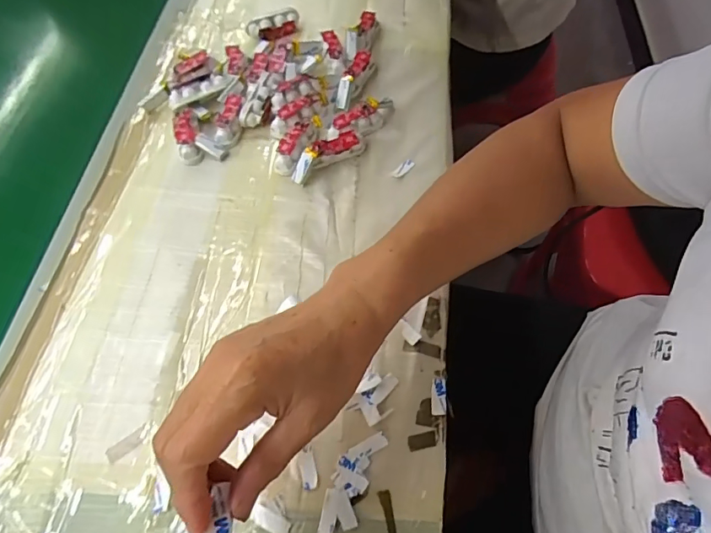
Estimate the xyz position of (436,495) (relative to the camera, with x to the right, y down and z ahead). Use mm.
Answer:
(55, 153, 309)

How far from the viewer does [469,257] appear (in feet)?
1.059

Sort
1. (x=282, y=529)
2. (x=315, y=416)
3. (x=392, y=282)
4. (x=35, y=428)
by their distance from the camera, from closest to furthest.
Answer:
(x=315, y=416) < (x=392, y=282) < (x=282, y=529) < (x=35, y=428)

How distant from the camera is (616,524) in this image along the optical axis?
1.034ft

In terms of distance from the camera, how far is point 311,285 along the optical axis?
394 mm

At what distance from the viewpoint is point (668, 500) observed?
25.4 centimetres

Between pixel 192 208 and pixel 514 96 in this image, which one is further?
pixel 514 96

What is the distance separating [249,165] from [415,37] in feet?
0.806

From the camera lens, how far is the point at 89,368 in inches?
14.72

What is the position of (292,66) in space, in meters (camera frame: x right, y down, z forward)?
(-0.064, -0.209, 0.504)

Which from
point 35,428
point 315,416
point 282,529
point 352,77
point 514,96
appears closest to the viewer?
point 315,416

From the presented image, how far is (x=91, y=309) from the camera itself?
398 mm

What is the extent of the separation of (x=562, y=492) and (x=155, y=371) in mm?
331

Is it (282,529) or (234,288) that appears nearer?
(282,529)

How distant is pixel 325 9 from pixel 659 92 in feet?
1.598

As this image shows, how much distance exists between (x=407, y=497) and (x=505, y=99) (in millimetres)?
836

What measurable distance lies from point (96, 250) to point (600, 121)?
410mm

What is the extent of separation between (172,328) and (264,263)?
0.087m

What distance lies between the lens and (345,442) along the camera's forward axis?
33.0 cm

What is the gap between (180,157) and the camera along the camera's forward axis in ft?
1.525

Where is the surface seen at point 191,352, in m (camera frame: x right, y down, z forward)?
(-0.124, 0.066, 0.374)

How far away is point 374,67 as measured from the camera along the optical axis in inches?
20.56

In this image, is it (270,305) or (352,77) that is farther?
(352,77)
